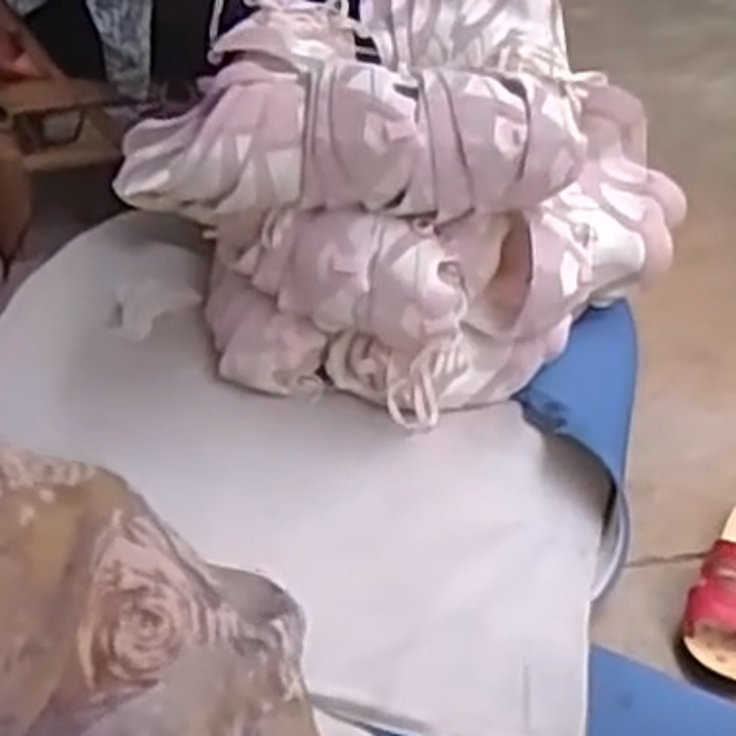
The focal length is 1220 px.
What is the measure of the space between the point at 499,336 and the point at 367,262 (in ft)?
0.577

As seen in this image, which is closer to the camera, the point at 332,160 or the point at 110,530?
the point at 110,530

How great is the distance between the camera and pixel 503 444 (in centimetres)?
124.6

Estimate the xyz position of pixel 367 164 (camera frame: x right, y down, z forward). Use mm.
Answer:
(-1, -193, 1164)

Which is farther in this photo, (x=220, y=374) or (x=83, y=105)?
(x=83, y=105)

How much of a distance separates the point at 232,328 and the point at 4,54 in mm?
473

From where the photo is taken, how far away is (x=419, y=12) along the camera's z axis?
1.350 metres

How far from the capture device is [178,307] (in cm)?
147.1

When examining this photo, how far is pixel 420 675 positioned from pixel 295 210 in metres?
0.477

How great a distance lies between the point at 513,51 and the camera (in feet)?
4.185

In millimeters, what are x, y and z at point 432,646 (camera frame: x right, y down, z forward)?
(55, 235, 1034)

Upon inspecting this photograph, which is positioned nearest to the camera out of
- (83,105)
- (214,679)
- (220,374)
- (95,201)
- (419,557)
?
(214,679)

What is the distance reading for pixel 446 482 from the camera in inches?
47.19

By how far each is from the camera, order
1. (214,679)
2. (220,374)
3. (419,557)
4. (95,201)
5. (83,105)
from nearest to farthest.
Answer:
1. (214,679)
2. (419,557)
3. (220,374)
4. (83,105)
5. (95,201)

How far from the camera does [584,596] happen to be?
1.079m

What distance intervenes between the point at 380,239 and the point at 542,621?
1.373 feet

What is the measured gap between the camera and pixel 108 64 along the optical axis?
147.3 centimetres

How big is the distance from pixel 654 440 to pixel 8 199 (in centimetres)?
89.4

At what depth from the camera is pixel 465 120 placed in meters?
1.157

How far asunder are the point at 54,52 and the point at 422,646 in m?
0.882

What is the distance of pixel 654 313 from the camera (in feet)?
4.839

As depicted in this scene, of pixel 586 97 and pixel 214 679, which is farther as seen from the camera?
pixel 586 97

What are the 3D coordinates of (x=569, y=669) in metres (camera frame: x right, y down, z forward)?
(0.167, 0.251, 1.009)
